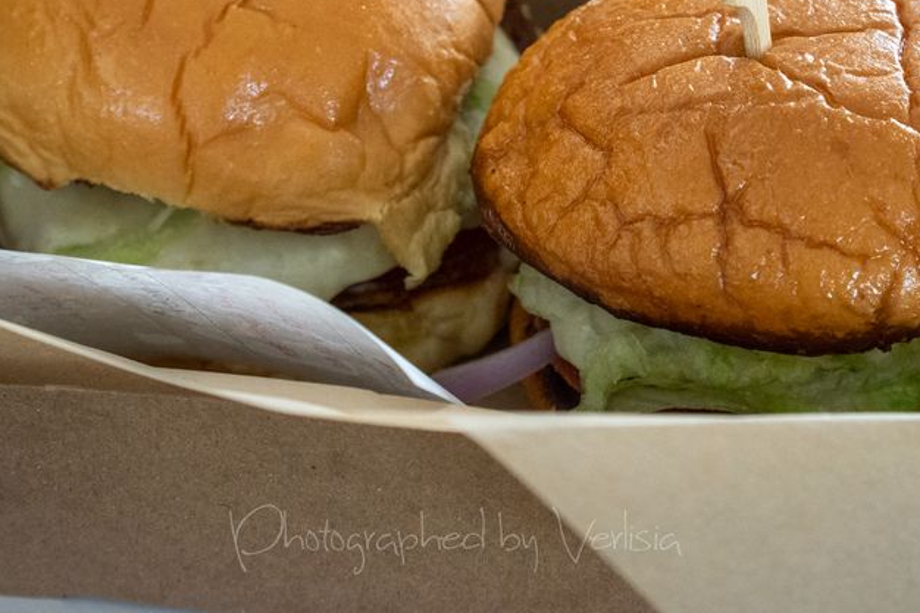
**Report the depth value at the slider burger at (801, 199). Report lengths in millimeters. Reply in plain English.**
The z-distance from the camera to the slider burger at (801, 199) is 348 millimeters.

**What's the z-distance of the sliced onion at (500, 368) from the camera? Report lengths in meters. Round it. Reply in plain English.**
The camera sees the sliced onion at (500, 368) at a depth of 0.39 meters.

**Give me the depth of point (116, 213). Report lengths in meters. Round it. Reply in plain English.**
Point (116, 213) sits 0.41 meters from the camera.

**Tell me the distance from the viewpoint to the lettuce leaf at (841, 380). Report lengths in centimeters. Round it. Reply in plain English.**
In this image, the depth of the lettuce leaf at (841, 380) is roughly 36 centimeters.

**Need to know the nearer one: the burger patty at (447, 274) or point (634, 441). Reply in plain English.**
In the comparison between the burger patty at (447, 274) and point (634, 441), the closer to the camera is point (634, 441).

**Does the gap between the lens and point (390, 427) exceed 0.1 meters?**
Yep.

